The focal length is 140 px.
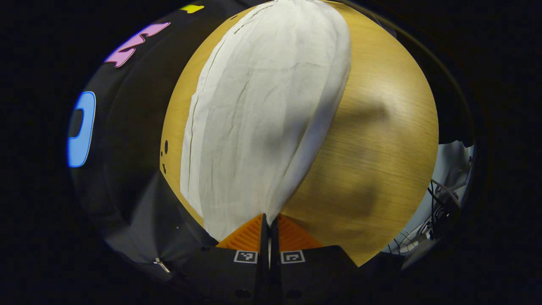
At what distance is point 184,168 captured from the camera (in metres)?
0.28

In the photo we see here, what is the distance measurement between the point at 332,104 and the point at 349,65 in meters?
0.06

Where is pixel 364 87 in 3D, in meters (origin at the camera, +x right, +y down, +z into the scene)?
(0.082, -0.066, 0.082)

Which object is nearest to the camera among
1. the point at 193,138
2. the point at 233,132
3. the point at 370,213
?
the point at 370,213

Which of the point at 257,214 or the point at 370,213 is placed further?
the point at 257,214

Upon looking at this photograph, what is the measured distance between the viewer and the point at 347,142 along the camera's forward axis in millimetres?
98

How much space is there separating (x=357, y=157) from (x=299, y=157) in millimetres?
51

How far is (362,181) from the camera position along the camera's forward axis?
8.8 centimetres

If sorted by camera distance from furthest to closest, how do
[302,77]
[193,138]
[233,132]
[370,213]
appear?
[193,138], [233,132], [302,77], [370,213]

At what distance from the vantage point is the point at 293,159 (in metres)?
0.12

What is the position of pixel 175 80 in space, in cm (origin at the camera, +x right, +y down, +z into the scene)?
(-43.2, -38.3, 40.6)

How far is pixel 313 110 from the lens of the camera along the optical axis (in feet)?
0.37

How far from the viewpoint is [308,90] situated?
4.48 inches

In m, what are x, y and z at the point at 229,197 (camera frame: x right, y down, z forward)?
(-0.057, 0.067, 0.174)

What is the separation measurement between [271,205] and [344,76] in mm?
163

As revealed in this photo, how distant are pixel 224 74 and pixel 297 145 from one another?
0.653 ft

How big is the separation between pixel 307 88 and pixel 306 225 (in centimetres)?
15.4

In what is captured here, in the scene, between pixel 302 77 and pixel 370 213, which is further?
pixel 302 77

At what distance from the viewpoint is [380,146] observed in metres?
0.08

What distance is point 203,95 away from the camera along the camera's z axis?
9.13 inches

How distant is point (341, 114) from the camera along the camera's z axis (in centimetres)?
10.0

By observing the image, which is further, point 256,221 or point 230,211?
point 230,211
